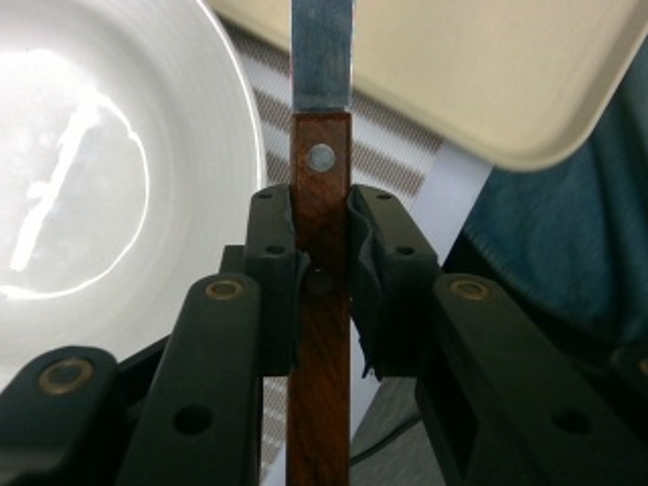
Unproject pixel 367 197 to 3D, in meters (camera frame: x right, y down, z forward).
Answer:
(0.010, -0.010, 0.101)

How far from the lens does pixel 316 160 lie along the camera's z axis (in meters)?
0.098

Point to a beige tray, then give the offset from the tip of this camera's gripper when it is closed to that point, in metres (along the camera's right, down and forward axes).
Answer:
(509,69), offset (0.085, -0.083, 0.100)

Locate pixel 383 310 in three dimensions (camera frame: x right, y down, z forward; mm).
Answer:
(11, 12, 81)

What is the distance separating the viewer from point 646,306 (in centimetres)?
29.4

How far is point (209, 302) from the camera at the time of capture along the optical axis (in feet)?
0.233

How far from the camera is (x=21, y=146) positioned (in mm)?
186

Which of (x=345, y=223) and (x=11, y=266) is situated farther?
(x=11, y=266)

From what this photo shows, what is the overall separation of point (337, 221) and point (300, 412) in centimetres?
4.5

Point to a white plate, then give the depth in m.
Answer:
(41, 203), 0.189 m

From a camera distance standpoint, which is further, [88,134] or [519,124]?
[519,124]

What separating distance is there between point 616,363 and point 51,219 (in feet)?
0.687

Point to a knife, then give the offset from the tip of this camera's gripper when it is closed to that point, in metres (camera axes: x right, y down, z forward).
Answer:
(322, 173), offset (-0.001, -0.018, -0.013)

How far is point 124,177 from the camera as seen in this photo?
193 mm

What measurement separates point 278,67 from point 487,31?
98 millimetres

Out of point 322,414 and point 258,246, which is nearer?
point 258,246

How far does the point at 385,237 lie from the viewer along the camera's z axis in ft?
0.282

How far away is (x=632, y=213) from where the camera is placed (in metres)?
0.282

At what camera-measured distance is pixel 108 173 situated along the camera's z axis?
19.2 centimetres

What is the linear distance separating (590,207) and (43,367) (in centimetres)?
31.3
